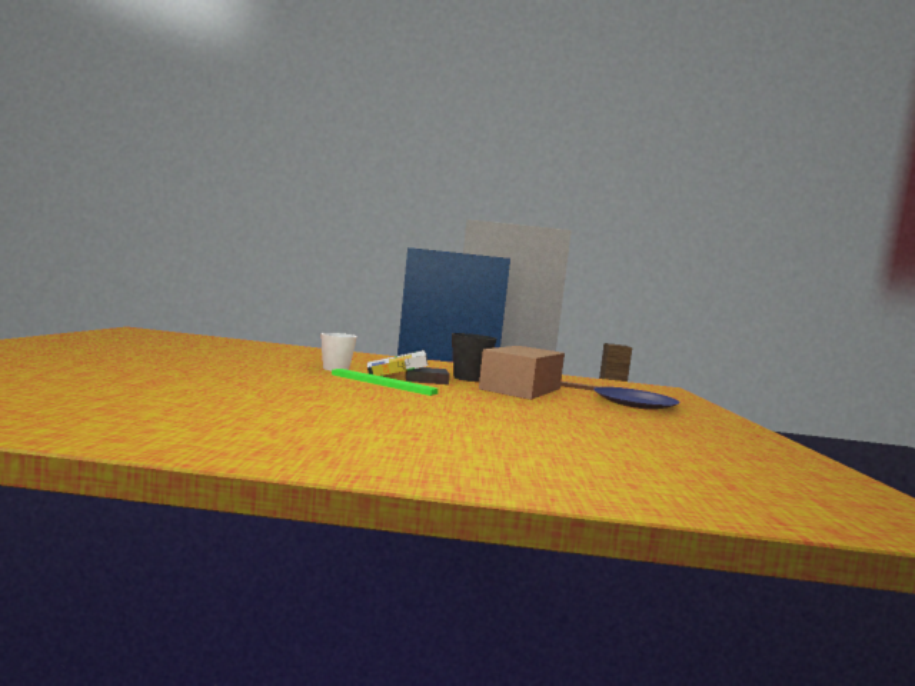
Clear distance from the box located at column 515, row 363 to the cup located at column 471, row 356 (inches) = 0.7 inches
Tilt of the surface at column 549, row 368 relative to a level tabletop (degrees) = 90°
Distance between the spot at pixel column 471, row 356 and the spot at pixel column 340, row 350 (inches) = 8.4 inches
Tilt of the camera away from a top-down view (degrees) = 84°
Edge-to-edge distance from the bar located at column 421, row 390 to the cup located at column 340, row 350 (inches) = 0.8 inches
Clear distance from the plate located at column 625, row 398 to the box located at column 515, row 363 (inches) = 2.4 inches
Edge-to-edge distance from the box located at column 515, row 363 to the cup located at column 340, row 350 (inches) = 8.4 inches
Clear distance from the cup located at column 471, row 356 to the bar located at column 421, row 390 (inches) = 5.4 inches
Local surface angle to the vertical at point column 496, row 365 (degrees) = 0°
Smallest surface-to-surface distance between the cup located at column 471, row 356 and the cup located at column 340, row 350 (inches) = 6.3 inches
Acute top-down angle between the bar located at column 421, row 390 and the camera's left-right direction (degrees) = 27°
